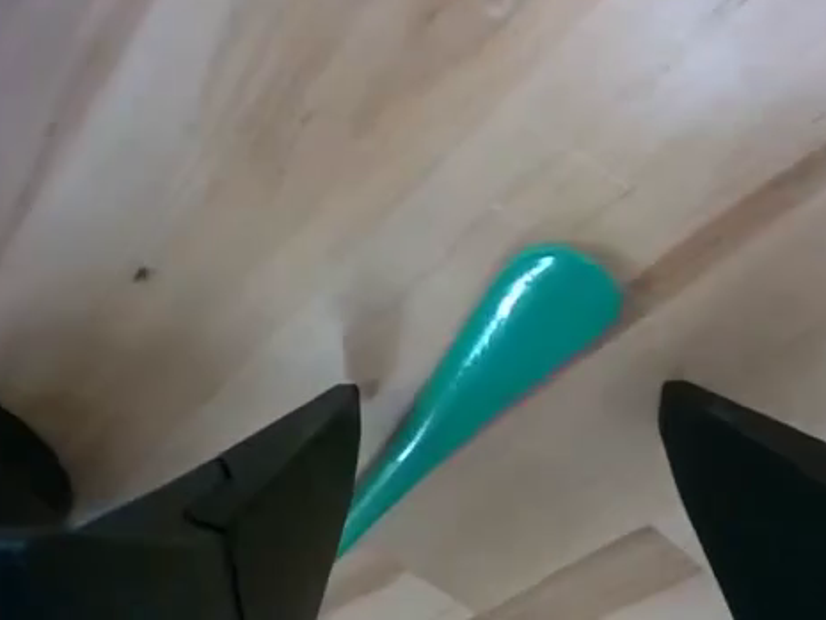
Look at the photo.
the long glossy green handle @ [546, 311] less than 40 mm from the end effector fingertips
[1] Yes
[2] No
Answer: [1]
